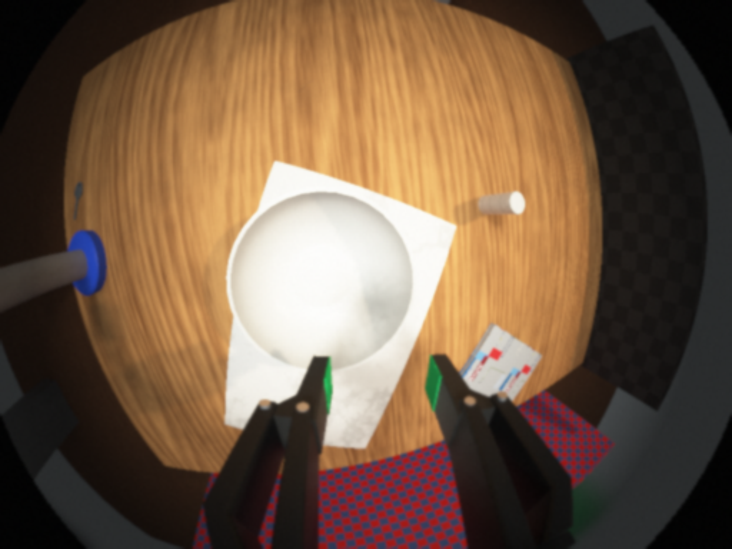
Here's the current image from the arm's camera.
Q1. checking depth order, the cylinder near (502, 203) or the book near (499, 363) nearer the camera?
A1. cylinder

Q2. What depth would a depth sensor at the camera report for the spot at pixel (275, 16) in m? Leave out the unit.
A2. 0.172

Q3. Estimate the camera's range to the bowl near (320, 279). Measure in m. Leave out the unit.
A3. 0.251

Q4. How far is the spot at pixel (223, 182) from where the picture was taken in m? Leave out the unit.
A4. 0.214

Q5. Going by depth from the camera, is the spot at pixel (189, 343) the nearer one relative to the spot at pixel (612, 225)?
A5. yes

